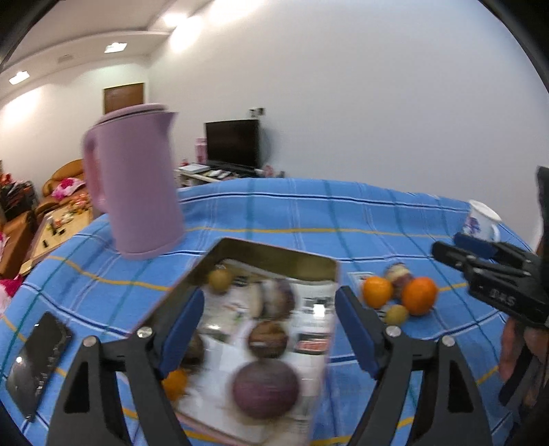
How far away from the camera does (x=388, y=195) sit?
407 millimetres

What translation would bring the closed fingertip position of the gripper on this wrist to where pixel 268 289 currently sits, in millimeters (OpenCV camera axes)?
(0, 17, 63)

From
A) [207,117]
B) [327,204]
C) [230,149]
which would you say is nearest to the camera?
[327,204]

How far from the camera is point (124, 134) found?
0.662ft

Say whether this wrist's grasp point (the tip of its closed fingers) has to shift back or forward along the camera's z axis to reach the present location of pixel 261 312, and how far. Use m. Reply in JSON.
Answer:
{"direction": "forward", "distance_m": 0.059}

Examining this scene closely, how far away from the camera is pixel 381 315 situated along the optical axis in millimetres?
201

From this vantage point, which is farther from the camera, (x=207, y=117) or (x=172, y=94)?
(x=172, y=94)

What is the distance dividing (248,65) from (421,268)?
6.869 feet

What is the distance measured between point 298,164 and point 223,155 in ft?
2.640

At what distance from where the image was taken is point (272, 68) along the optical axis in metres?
1.370

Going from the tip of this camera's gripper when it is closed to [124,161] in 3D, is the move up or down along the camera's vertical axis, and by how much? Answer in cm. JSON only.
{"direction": "up", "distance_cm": 13.3}

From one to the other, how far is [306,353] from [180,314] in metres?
0.133

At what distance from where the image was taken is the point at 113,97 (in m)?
2.452

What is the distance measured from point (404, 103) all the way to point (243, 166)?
1.455 m

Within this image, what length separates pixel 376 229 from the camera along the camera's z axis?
0.369m

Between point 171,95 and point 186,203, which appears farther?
point 171,95

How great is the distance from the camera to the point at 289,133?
1.568 metres

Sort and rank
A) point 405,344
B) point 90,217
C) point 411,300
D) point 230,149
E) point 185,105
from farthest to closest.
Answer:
point 185,105
point 230,149
point 90,217
point 411,300
point 405,344

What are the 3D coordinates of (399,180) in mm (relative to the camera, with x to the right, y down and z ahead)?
(870, -356, 1163)

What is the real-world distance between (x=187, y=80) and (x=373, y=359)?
313.9 cm

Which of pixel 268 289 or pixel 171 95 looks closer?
pixel 268 289

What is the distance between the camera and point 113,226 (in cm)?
26.4

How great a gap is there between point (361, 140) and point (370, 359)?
4.840 feet

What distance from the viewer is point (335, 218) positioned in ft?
1.257

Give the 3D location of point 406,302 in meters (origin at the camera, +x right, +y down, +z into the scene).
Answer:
(0.158, 0.078, 0.194)

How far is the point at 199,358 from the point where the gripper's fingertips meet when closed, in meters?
0.087

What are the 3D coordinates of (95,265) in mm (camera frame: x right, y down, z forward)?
(-280, 50, 250)
